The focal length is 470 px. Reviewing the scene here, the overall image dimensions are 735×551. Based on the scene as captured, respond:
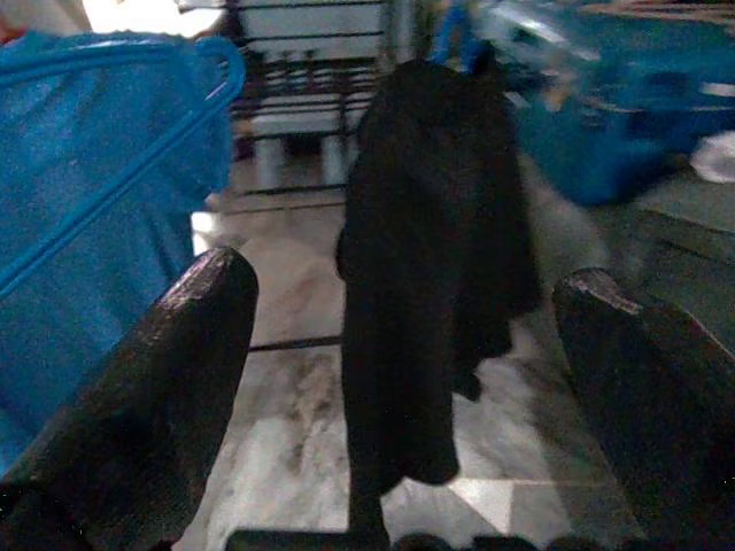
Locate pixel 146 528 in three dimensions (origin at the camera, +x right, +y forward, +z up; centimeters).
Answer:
(-3.1, 6.6, -3.6)

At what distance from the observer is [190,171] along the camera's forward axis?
0.53m

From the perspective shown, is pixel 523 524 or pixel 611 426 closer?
pixel 611 426

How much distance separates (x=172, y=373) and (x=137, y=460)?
0.040ft

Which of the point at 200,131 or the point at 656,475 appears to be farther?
the point at 200,131

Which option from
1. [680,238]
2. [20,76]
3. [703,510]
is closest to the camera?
[703,510]

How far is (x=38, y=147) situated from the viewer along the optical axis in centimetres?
40.7

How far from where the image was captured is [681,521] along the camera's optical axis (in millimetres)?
66

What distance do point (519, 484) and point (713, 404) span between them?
86.9cm

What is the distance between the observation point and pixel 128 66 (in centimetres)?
44.5

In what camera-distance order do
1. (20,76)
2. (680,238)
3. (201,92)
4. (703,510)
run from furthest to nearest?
1. (680,238)
2. (201,92)
3. (20,76)
4. (703,510)

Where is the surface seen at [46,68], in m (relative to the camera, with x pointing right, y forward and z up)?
(-0.267, 0.390, 0.171)

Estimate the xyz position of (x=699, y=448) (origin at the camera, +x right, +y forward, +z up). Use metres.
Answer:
(0.045, 0.062, -0.024)

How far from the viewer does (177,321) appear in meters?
0.07

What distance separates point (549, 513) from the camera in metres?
0.79

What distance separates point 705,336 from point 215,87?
553 mm

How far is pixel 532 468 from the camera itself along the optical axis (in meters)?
0.84

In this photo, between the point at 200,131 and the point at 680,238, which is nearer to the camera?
the point at 200,131

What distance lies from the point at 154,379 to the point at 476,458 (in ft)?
2.90

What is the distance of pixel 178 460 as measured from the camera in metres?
0.07

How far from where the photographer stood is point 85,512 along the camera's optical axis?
6.2 centimetres

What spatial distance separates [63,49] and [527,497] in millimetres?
888

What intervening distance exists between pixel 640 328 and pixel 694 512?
2.6 centimetres
